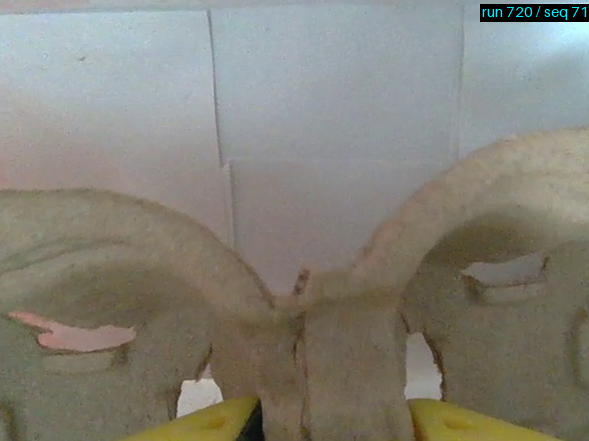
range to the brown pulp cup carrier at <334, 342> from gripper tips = 1.1 inches.
